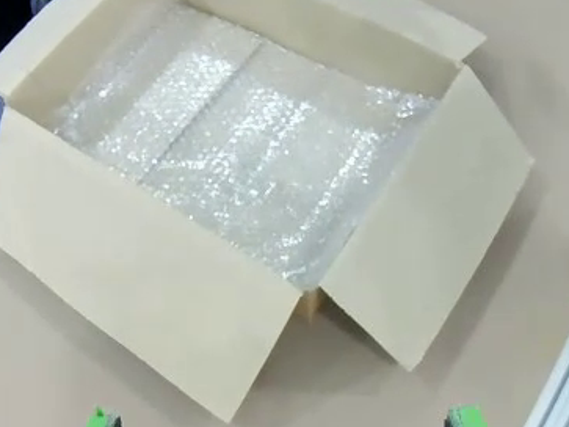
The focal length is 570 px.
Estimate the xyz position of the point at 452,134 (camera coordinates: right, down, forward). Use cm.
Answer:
(14.2, -6.9, 46.6)

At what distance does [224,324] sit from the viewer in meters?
0.43

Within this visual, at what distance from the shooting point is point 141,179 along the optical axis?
1.821ft

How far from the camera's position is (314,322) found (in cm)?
50.0

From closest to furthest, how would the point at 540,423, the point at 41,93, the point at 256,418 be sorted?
the point at 256,418, the point at 41,93, the point at 540,423

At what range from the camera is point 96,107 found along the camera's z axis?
593 mm

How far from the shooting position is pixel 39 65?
0.53m

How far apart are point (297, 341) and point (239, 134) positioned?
0.22 metres

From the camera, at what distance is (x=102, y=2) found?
560mm

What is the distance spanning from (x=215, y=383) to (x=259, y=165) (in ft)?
0.73

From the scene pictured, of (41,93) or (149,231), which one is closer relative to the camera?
(149,231)

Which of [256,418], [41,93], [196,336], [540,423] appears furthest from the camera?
[540,423]

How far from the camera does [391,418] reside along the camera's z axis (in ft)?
1.51

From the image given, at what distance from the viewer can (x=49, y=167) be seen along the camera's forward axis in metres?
0.48

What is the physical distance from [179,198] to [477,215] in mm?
277

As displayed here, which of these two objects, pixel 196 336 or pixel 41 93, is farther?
pixel 41 93

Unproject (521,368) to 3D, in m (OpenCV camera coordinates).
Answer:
(0.216, 0.136, 0.472)

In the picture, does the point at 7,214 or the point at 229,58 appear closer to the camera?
the point at 7,214

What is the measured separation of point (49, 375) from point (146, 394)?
10.0 cm

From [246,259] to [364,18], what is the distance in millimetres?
268

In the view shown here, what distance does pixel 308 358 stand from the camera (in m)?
0.49

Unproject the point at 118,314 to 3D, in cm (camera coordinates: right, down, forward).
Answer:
(-14.0, 8.4, 46.1)

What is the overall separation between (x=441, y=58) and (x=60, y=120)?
0.39 meters
